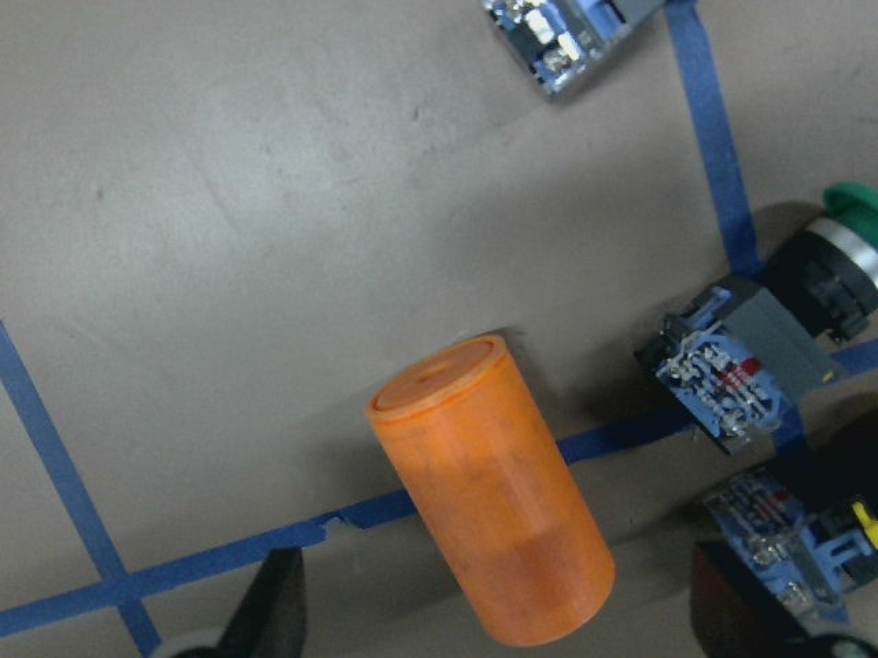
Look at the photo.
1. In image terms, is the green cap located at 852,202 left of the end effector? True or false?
False
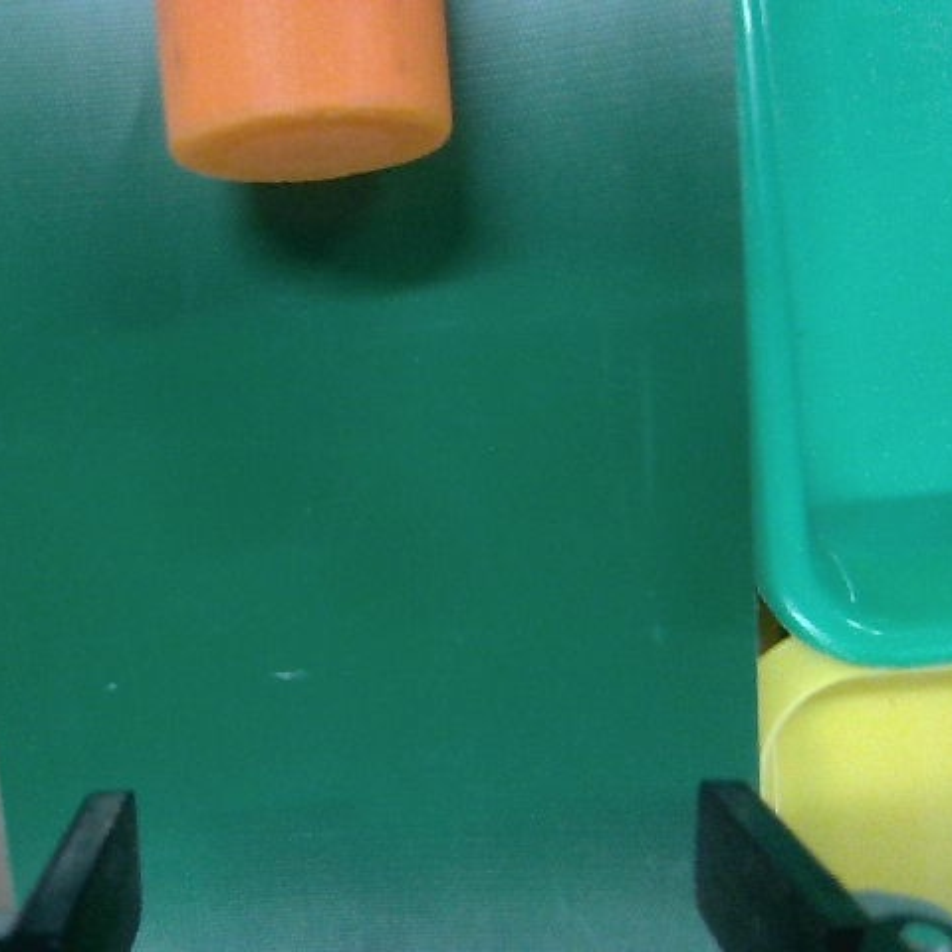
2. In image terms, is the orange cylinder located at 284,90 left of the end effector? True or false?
True
